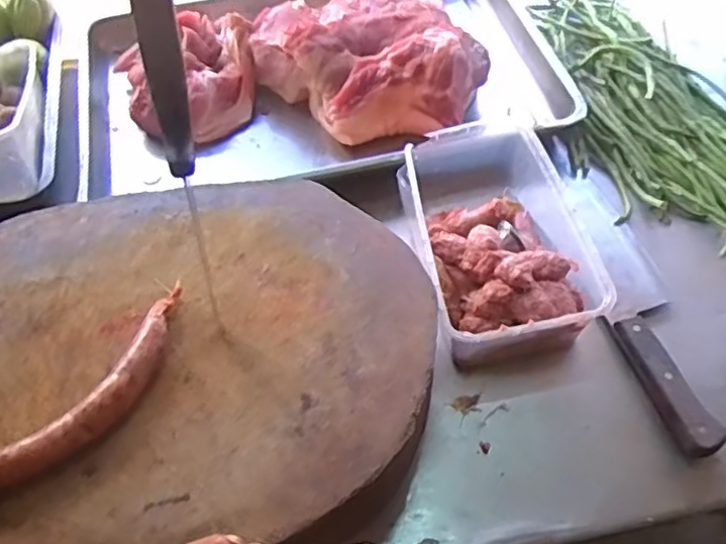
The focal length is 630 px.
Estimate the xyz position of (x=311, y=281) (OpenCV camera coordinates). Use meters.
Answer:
(-0.046, 0.009, 0.559)

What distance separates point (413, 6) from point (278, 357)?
514 mm

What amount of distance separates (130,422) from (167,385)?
3.9 centimetres

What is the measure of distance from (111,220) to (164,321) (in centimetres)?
14.8

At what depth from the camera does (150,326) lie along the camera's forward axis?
504 mm

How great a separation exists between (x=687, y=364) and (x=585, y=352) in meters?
0.09

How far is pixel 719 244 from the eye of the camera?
676 millimetres

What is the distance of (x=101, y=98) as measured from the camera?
0.82m

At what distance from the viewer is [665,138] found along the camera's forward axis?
2.426ft

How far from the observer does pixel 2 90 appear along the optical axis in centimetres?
80.4

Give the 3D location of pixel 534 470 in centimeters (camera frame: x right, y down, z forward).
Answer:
(15.0, 17.5, 54.3)

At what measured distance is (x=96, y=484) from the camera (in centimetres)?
44.5

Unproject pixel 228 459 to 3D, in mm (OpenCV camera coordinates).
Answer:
(-100, 139, 456)

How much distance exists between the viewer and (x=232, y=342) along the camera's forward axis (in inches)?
20.46

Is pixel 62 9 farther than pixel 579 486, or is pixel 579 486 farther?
pixel 62 9

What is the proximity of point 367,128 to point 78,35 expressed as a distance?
42.5 centimetres

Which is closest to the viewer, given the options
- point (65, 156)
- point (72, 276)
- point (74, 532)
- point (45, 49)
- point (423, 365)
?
point (74, 532)

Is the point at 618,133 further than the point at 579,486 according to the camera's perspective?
Yes

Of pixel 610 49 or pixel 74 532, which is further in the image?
pixel 610 49

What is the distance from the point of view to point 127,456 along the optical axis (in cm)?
46.1

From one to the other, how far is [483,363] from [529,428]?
7.2 cm

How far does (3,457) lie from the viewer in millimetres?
434

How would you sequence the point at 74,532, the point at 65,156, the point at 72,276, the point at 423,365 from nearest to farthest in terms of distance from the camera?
the point at 74,532
the point at 423,365
the point at 72,276
the point at 65,156
